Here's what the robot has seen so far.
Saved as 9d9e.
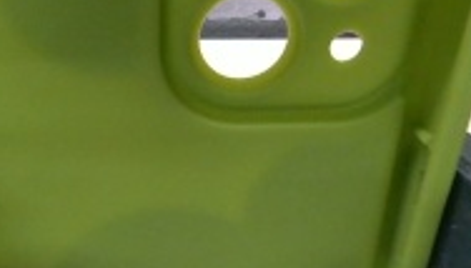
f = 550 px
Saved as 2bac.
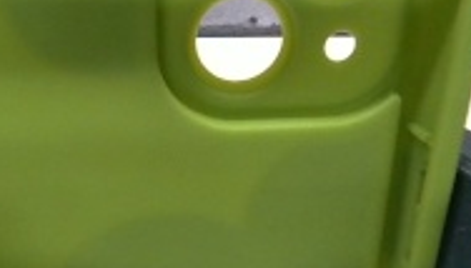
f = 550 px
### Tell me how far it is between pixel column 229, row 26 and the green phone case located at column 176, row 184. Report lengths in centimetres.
137.2 centimeters

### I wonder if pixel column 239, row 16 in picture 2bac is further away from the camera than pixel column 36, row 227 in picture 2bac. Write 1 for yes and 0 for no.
1

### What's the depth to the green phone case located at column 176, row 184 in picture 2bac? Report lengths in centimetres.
8.1 centimeters

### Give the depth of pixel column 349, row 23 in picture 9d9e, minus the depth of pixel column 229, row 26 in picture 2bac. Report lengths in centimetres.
-135.0 centimeters

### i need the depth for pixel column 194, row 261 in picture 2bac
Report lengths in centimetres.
8.7 centimeters

